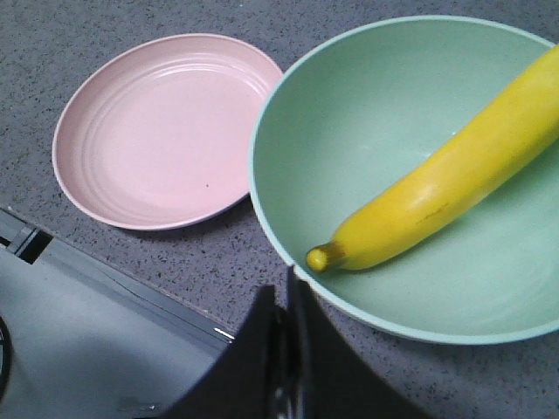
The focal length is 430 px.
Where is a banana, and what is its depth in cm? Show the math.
Pixel: (445, 184)
Edges: (432, 153), (475, 204)
Apparent span = √((475 − 432)² + (204 − 153)²) = 67 px
Physical span ≈ 3.9 cm
Distance from the camera = focal length × physical span / apparent span = 430 × 3.9 / 67 = 25.0 cm
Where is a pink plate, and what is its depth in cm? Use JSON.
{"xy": [162, 127], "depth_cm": 37.7}
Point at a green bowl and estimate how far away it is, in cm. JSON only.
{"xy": [376, 131], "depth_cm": 31.3}
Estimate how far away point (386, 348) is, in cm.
26.8
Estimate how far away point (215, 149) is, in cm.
35.7
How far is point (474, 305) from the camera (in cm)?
24.5
